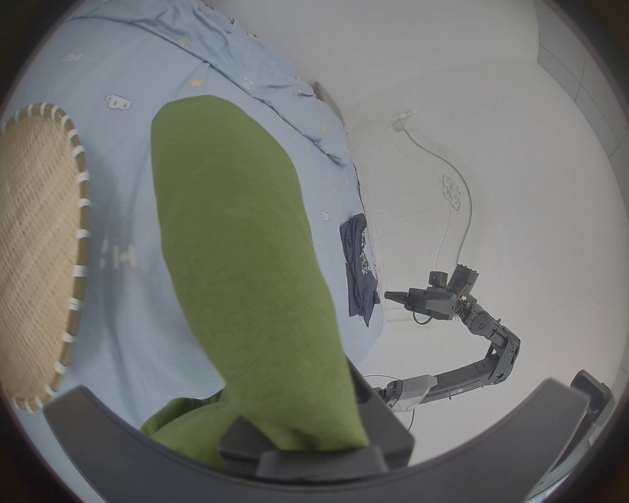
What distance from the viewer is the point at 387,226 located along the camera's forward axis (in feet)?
3.281

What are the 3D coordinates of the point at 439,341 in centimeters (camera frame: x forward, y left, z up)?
(71.6, -67.3, -48.2)

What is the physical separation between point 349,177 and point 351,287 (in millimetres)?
652

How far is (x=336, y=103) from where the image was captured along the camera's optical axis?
4.307 ft

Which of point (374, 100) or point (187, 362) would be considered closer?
point (187, 362)

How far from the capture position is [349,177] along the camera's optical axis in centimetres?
95.3

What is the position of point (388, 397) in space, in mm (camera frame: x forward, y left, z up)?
(389, -224, -439)

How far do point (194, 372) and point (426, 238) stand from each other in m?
1.084

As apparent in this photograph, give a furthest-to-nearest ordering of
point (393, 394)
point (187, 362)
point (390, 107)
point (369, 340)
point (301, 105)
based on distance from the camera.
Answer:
point (390, 107)
point (369, 340)
point (301, 105)
point (393, 394)
point (187, 362)

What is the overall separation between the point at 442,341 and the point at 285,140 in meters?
1.161

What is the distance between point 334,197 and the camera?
2.271 feet

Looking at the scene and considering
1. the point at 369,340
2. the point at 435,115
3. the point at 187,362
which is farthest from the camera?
the point at 435,115

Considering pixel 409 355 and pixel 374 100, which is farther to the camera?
pixel 374 100

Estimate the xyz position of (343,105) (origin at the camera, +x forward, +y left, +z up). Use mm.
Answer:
(1338, -290, 1442)

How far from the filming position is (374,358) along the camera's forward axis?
89.0 centimetres

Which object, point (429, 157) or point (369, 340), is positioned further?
point (429, 157)

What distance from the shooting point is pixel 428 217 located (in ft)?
2.817

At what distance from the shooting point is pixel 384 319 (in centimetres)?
92.3

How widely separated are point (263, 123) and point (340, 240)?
47.4 cm

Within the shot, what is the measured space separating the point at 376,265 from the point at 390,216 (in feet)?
1.044

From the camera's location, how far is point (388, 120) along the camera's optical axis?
1026 millimetres

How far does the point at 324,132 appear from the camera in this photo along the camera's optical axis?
0.639 metres

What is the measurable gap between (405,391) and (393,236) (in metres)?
0.813
